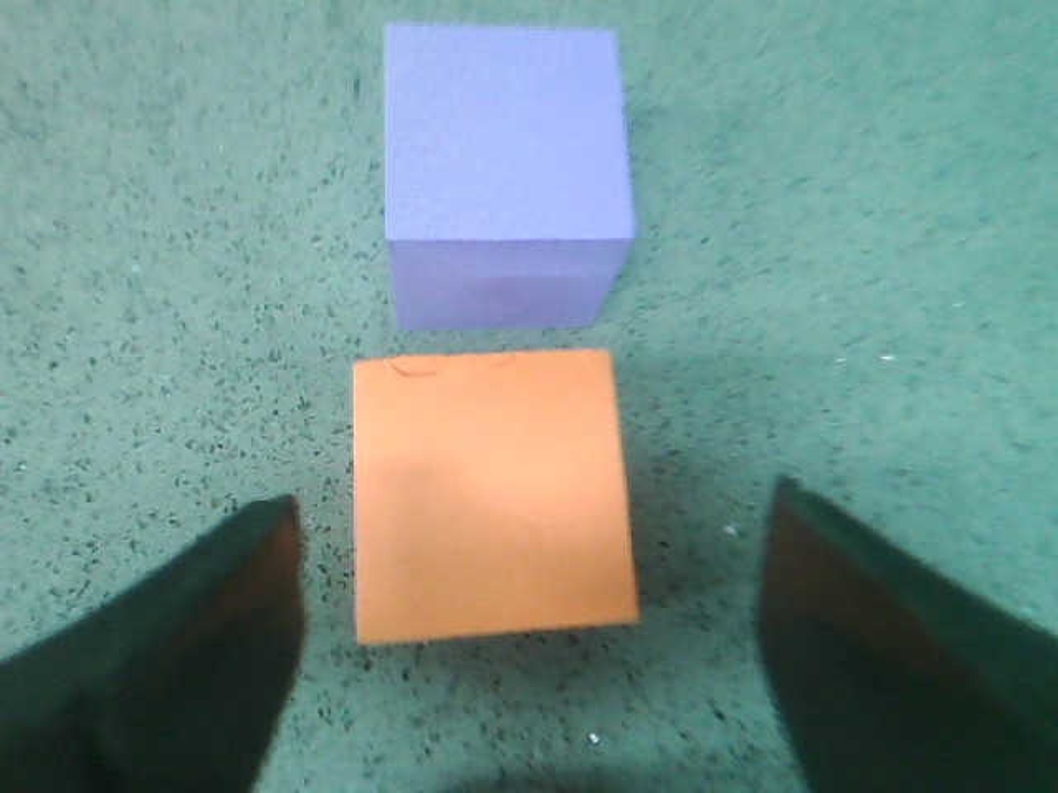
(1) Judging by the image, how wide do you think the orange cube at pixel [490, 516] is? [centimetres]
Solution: 6 centimetres
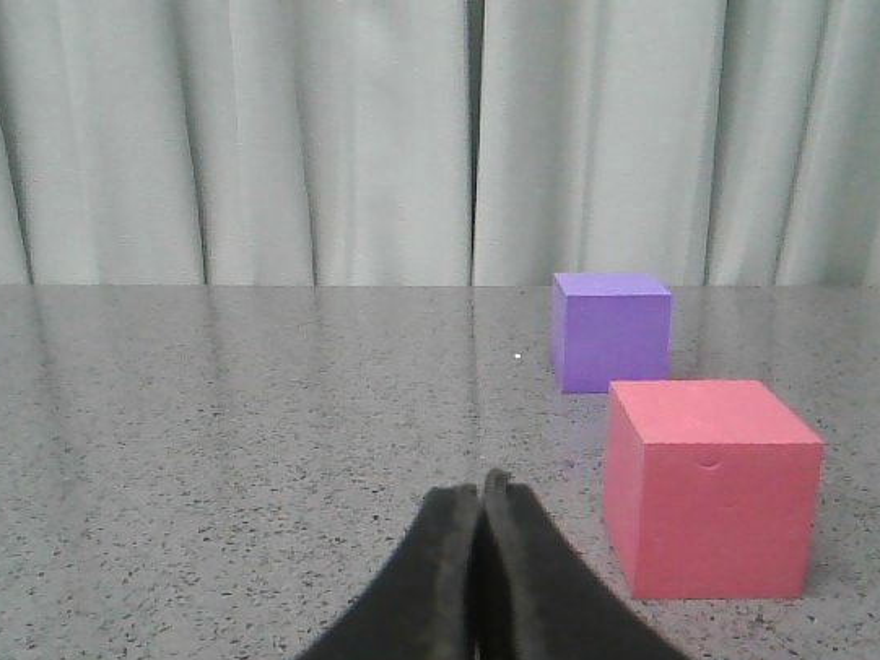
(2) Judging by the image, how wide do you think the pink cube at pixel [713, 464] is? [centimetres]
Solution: 8 centimetres
